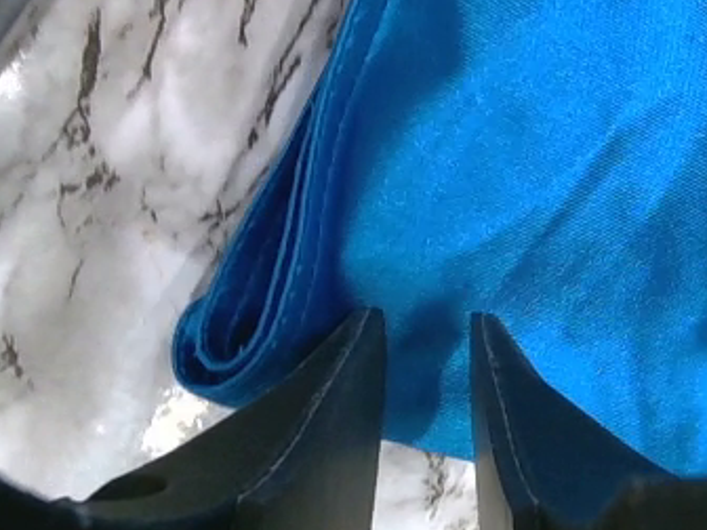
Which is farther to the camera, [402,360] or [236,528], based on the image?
[402,360]

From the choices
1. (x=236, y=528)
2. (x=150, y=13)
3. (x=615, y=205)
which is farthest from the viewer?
(x=615, y=205)

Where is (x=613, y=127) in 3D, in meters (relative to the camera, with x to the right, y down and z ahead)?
(0.047, -0.025, 0.145)

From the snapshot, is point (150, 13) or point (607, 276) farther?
point (607, 276)

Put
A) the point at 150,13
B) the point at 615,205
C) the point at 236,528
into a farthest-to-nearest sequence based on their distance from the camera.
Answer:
the point at 615,205, the point at 150,13, the point at 236,528

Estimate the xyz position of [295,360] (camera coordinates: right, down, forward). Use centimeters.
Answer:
(-1.0, 1.7, 14.7)

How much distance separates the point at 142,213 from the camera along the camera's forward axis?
0.459 feet

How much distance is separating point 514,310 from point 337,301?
0.034 meters

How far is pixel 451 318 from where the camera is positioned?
154 mm

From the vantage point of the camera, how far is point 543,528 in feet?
0.133

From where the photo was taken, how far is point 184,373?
0.491ft

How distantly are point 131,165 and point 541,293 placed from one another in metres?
0.077

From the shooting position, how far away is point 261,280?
5.78 inches

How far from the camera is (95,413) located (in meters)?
0.153

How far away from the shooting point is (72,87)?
0.426 feet

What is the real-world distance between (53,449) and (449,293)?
0.247ft

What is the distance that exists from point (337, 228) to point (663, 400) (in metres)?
0.080

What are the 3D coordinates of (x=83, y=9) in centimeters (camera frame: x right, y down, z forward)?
(-4.0, -3.8, 12.6)

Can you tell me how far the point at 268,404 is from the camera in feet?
0.329

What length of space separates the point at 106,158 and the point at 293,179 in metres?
0.030

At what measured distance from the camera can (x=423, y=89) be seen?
0.137 meters

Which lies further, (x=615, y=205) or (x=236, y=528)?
(x=615, y=205)
